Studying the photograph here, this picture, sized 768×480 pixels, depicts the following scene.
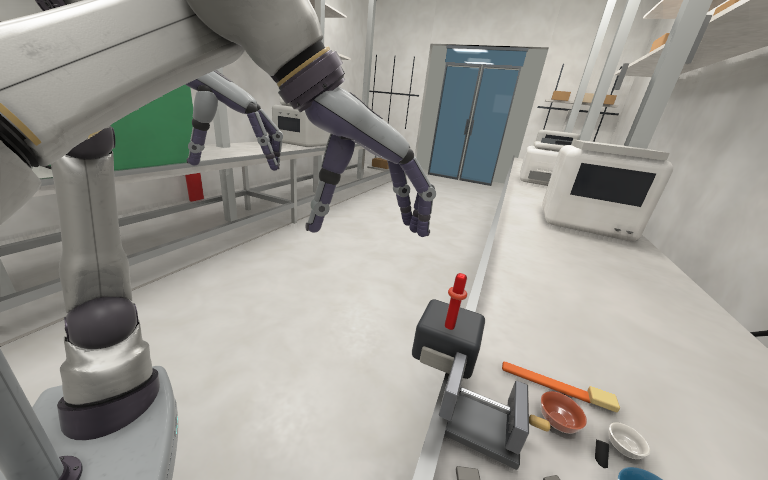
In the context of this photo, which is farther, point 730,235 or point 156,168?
point 730,235

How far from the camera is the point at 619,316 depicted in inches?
40.75

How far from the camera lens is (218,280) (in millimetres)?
2486

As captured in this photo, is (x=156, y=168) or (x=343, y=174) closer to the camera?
(x=156, y=168)

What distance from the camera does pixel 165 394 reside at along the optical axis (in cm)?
66.5

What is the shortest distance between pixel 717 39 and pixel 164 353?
466.9cm

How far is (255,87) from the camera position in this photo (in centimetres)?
474.4

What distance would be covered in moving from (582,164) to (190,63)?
6.565 ft

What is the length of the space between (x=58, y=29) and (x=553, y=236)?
6.423 ft

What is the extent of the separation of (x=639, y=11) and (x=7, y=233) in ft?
30.820

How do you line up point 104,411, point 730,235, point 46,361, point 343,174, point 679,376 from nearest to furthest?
point 104,411 < point 679,376 < point 46,361 < point 730,235 < point 343,174

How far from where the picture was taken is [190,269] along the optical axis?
259.2 centimetres

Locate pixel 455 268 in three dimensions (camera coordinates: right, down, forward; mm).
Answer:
(754, 300, 3133)

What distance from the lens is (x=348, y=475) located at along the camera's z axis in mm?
1275

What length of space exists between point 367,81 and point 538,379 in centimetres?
614.9

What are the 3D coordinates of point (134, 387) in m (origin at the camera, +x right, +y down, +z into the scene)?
(-0.517, 0.306, 0.616)

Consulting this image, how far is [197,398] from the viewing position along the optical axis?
152.0 centimetres

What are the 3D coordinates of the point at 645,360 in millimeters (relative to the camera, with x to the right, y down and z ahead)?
(741, 342, 843)

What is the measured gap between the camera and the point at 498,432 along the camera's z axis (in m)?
0.572

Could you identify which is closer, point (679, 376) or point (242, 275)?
point (679, 376)

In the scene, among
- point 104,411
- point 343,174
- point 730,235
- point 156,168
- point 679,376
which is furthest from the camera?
point 343,174

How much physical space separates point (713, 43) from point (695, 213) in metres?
1.466

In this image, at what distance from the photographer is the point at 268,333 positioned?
1.990 m
